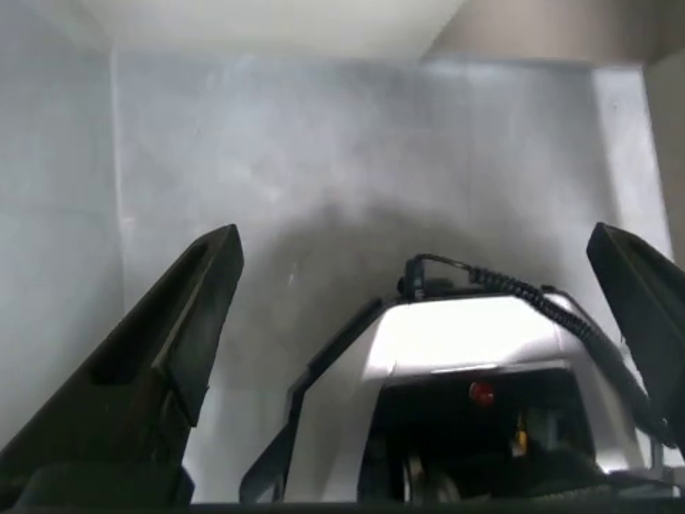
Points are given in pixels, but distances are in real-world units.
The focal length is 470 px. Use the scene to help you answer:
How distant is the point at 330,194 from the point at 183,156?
0.228 metres

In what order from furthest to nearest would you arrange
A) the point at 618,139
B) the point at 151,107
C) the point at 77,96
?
the point at 618,139 → the point at 151,107 → the point at 77,96

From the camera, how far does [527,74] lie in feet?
2.656

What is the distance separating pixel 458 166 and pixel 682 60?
1.186 feet

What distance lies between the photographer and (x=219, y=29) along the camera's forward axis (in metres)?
0.687

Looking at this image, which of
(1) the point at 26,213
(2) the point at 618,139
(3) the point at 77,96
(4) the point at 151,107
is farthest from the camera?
(2) the point at 618,139

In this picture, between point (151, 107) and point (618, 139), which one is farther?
point (618, 139)

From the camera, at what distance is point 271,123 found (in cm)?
74.4

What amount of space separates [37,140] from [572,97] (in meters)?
0.821

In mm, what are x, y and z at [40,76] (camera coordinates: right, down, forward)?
(-305, -183, 500)

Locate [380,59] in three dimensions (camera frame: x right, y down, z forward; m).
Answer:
(0.063, -0.325, 0.765)

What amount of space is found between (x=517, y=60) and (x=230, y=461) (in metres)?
0.835

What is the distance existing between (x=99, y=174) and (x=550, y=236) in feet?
2.391

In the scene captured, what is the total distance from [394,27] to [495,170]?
0.960 ft

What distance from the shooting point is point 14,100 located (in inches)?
17.88

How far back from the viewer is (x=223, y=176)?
29.01 inches

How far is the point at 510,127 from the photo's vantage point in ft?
2.644

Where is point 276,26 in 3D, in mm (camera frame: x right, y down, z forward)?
(-94, -330, 679)

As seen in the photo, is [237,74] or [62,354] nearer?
[62,354]

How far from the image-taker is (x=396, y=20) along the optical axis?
67.3 centimetres

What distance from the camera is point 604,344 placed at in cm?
54.0

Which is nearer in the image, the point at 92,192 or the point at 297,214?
the point at 92,192

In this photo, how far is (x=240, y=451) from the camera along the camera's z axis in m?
0.764
